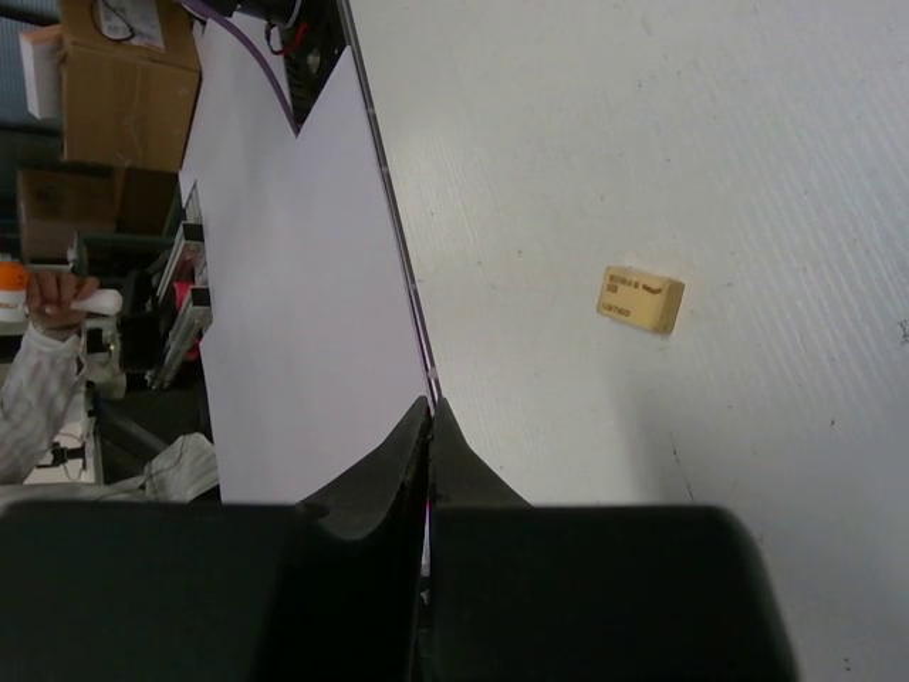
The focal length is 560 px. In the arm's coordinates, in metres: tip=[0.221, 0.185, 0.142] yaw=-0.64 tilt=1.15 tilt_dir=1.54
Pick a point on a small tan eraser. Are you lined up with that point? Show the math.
Small tan eraser: pixel (642, 299)
Spot straight below the gripper: (691, 383)
Offset right in the image: about -0.016 m
Offset up in the image: about 0.034 m
Image right, in the arm's axes = (cos(yaw), sin(yaw)) = (cos(-0.64), sin(-0.64)) = (0.802, -0.597)
Image up, in the arm's axes = (-sin(yaw), cos(yaw)) = (0.597, 0.802)
Move = offset right * image right + offset up * image up = -0.016 * (0.802, -0.597) + 0.034 * (0.597, 0.802) = (0.007, 0.037) m
Target = tip + move = (0.221, 0.185) + (0.007, 0.037) = (0.228, 0.222) m
Length of the move = sqrt(0.007^2 + 0.037^2) = 0.038 m
Lined up (within 0.02 m)? 0.038 >= 0.02, so no
